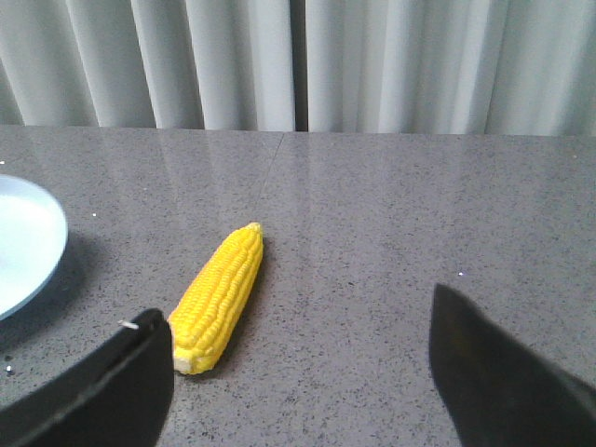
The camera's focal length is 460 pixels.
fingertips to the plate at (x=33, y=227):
42.6 centimetres
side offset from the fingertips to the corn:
left: 7.3 centimetres
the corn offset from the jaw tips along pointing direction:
19.4 centimetres
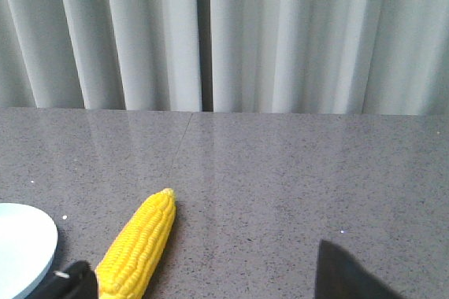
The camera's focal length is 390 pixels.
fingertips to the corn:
24.5 centimetres
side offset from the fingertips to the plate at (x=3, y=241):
left: 23.2 centimetres
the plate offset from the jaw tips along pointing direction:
29.6 centimetres
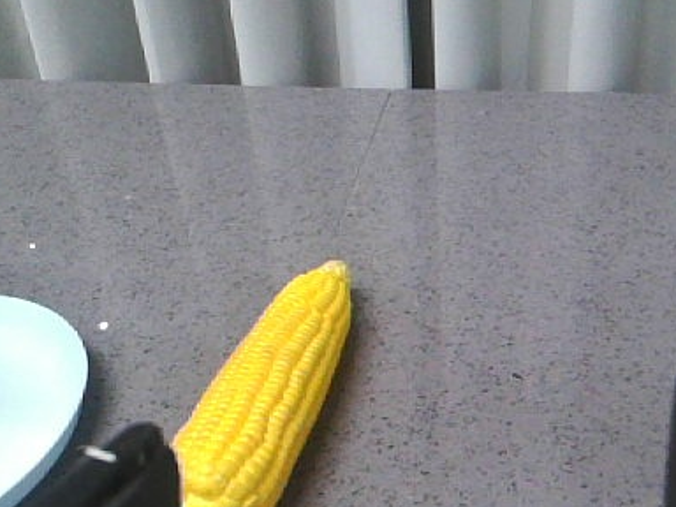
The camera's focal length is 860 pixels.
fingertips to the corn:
24.5 centimetres
